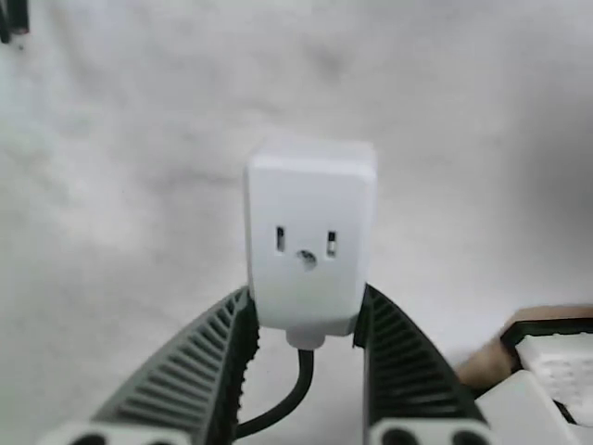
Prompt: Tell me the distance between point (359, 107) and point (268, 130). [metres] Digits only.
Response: 0.03

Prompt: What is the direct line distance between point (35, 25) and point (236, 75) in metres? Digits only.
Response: 0.06

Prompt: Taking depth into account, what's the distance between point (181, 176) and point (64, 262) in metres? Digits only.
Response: 0.06

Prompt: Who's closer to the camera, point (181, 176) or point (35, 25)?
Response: point (35, 25)

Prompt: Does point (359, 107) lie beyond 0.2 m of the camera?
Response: No

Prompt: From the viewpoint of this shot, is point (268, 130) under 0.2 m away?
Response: Yes

